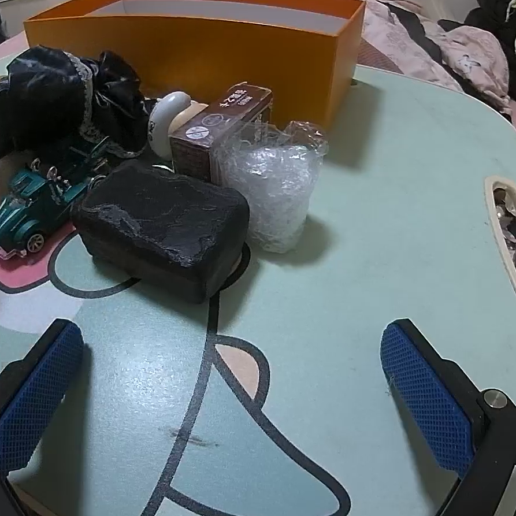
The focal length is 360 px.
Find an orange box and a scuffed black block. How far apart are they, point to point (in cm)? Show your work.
Orange box: pixel (198, 39), depth: about 16.7 cm
Scuffed black block: pixel (173, 229), depth: about 11.1 cm
Offset across the image: about 9.7 cm
Depth offset = 16.7 - 11.1 = 5.6 cm
Total distance = sqrt(offset across the image^2 + depth offset^2) = sqrt(9.7^2 + 5.6^2) = 11.2 cm
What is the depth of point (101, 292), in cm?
12.6
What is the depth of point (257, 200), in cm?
12.4
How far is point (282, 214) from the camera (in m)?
0.126
